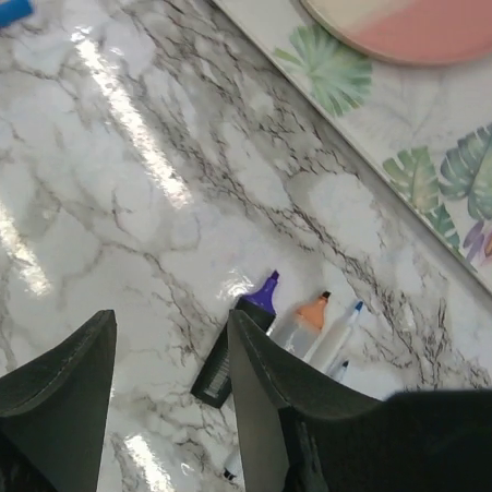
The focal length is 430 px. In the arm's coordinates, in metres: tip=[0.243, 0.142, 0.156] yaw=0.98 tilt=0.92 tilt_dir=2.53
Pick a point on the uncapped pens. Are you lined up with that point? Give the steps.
Uncapped pens: at (308, 319)
Going straight down, the gripper lands at: (173, 302)
Error right in the picture ≈ 0.090 m
Error up in the picture ≈ -0.012 m
Picture right, in the arm's axes = (cos(yaw), sin(yaw)) = (cos(0.98), sin(0.98)) = (0.557, 0.830)
Picture up, in the arm's axes = (-sin(yaw), cos(yaw)) = (-0.830, 0.557)
Move = error right × picture right + error up × picture up = 0.090 × (0.557, 0.830) + (-0.012) × (-0.830, 0.557) = (0.060, 0.068) m
Goal = tip + move = (0.243, 0.142) + (0.060, 0.068) = (0.303, 0.210) m
Length of the move = √(0.060² + 0.068²) = 0.091 m
Lined up (within 0.02 m)? 0.091 ≥ 0.02, so no
